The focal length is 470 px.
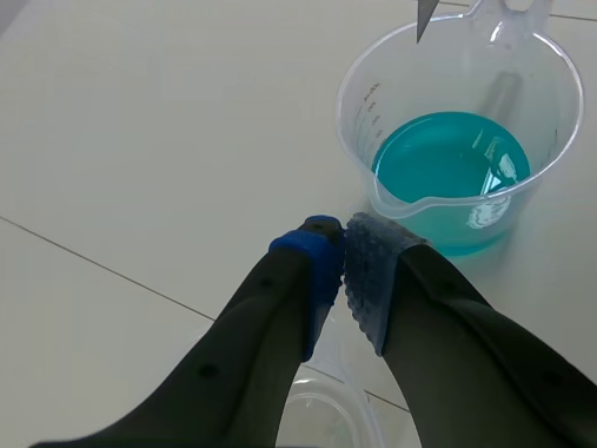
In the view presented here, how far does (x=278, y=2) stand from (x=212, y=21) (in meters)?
0.057

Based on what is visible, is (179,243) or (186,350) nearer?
(186,350)

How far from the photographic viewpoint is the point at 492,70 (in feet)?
0.723

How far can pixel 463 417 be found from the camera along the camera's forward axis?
0.078 m

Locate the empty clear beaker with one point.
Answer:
(327, 446)

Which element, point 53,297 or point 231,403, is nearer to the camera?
point 231,403

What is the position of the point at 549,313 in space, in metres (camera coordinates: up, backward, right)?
(-0.044, -0.225, 0.123)

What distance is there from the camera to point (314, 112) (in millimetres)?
313

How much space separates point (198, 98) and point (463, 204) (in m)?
0.238

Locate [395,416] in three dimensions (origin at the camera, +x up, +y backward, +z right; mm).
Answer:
(-94, -225, 47)

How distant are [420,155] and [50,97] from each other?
1.045ft

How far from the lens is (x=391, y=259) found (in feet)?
0.342

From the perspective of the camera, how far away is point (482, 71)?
22.4cm

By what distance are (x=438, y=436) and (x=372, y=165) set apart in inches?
7.00

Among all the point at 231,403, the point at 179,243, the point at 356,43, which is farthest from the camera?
the point at 356,43

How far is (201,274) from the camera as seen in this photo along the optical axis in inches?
11.26

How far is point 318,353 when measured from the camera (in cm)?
24.7

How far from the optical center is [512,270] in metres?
0.238
